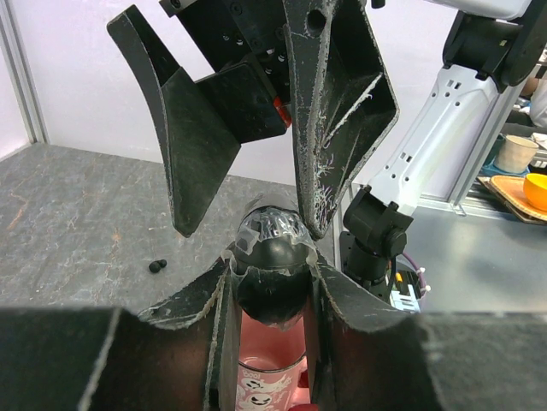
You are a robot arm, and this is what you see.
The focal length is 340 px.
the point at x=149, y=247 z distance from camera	54.3 cm
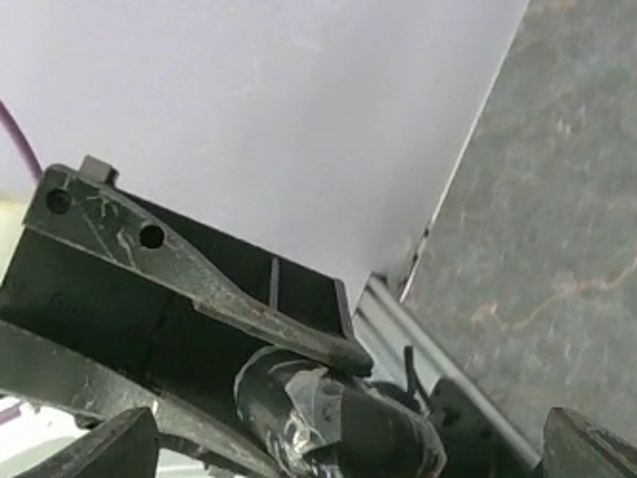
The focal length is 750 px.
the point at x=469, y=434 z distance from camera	59.1 cm
